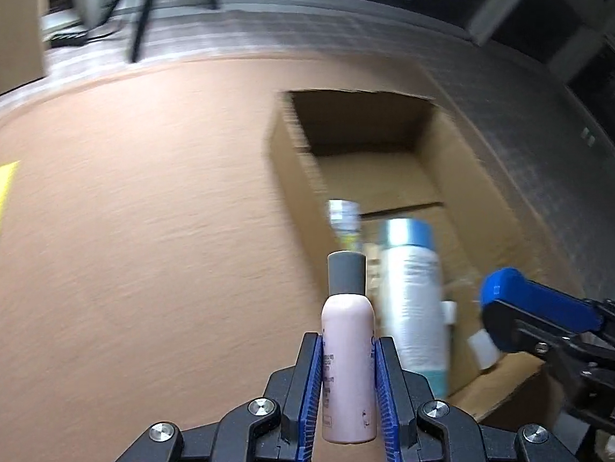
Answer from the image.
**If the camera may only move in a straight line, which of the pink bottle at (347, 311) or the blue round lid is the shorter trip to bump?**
the pink bottle

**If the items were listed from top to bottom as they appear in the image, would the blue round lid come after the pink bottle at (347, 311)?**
no

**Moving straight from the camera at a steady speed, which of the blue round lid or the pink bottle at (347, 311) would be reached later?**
the blue round lid

